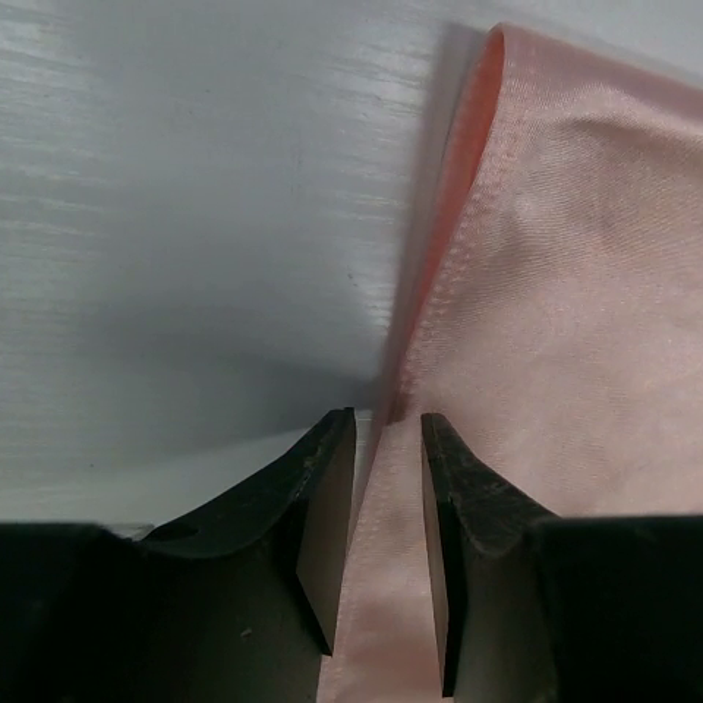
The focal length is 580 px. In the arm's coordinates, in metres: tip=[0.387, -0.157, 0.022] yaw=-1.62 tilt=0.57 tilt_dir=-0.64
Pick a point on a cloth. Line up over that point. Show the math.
Cloth: at (643, 336)
Going straight down, the gripper lands at: (379, 411)
Error right in the image: about 0.084 m
Error up in the image: about 0.010 m
Image right, in the arm's axes = (cos(yaw), sin(yaw)) = (cos(-1.62), sin(-1.62)) = (-0.049, -0.999)
Image up, in the arm's axes = (-sin(yaw), cos(yaw)) = (0.999, -0.049)
Move = error right * image right + error up * image up = 0.084 * (-0.049, -0.999) + 0.010 * (0.999, -0.049) = (0.006, -0.084) m
Target = tip + move = (0.387, -0.157) + (0.006, -0.084) = (0.393, -0.241) m
Length of the move = sqrt(0.006^2 + (-0.084)^2) = 0.084 m
Already lined up (within 0.02 m)? 0.084 >= 0.02, so no
